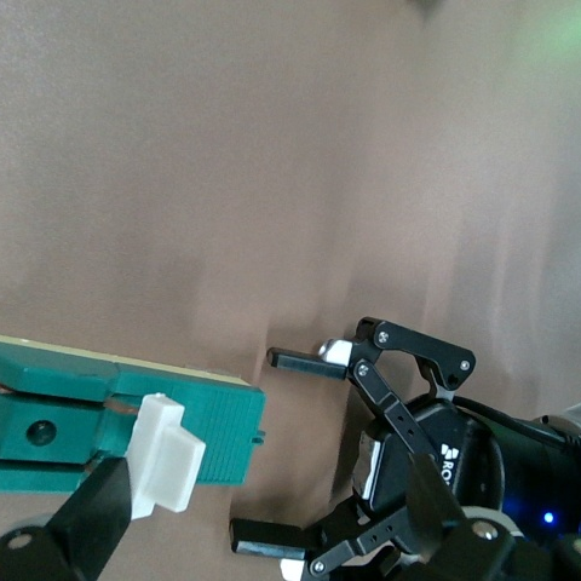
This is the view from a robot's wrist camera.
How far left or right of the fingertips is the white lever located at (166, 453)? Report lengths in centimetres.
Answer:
left 3.1 cm
